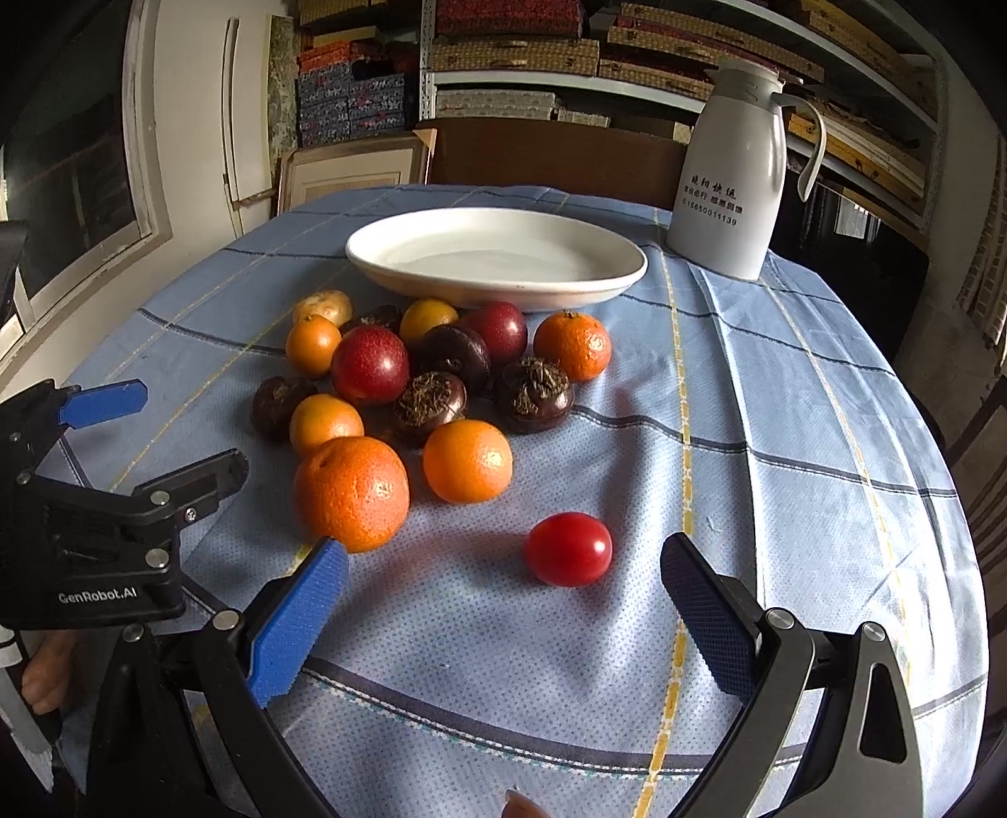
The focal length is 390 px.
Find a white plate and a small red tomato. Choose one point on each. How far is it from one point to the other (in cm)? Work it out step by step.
White plate: at (466, 257), depth ≈ 34.9 cm
Small red tomato: at (568, 549), depth ≈ 12.9 cm
Gap in the image plane ≈ 21.7 cm
Depth gap = 34.9 - 12.9 = 22.0 cm
Total distance = √(gap in the image plane² + depth gap²) = √(21.7² + 22.0²) = 30.9 cm
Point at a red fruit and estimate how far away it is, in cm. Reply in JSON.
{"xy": [372, 359], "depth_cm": 16.2}
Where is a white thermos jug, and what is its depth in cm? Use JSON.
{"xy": [725, 211], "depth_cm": 34.9}
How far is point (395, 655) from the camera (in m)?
0.115
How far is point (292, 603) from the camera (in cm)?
7.3
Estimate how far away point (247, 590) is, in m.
0.124
